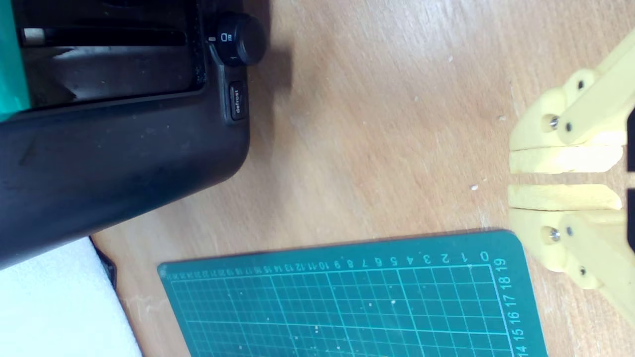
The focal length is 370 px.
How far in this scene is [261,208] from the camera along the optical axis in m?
0.385

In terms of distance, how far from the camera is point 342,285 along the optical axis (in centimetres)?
35.3

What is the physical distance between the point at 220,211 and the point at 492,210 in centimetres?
27.8

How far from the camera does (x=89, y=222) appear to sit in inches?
8.37

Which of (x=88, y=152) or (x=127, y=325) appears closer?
(x=88, y=152)

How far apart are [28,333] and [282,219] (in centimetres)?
39.2

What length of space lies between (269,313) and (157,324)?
237mm

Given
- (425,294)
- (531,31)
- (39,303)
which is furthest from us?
(39,303)

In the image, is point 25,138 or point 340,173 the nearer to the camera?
point 25,138

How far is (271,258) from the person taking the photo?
394 millimetres

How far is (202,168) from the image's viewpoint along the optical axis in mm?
276

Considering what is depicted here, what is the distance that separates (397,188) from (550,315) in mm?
141

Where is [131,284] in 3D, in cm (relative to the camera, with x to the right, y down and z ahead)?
(-26.5, 14.7, 56.4)

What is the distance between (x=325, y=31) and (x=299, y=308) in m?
0.272

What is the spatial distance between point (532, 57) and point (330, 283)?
248mm

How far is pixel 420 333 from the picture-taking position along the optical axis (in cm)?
32.3

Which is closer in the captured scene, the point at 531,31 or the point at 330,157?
the point at 531,31

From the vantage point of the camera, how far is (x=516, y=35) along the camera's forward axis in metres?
0.232

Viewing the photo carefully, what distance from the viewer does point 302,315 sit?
15.46 inches

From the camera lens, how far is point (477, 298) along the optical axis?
28.9 cm

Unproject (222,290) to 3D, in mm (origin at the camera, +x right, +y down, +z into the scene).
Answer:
(-103, 127, 452)

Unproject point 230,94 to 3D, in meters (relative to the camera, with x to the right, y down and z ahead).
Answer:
(-0.058, -0.072, 0.284)

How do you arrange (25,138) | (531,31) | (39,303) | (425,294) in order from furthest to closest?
1. (39,303)
2. (425,294)
3. (531,31)
4. (25,138)
